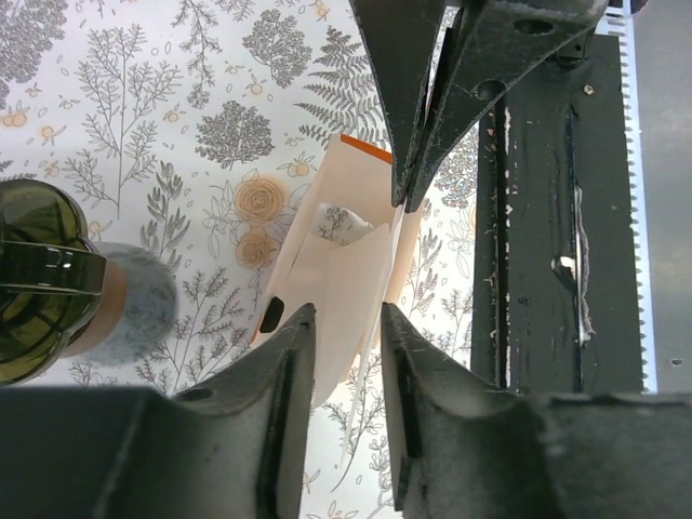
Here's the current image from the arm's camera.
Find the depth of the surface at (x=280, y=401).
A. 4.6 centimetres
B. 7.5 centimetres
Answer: B. 7.5 centimetres
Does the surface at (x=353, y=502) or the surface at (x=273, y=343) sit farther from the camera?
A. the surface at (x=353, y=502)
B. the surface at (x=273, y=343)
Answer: A. the surface at (x=353, y=502)
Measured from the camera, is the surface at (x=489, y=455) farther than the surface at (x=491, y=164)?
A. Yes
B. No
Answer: B. No
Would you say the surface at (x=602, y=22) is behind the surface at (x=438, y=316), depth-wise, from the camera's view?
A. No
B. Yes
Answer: B. Yes
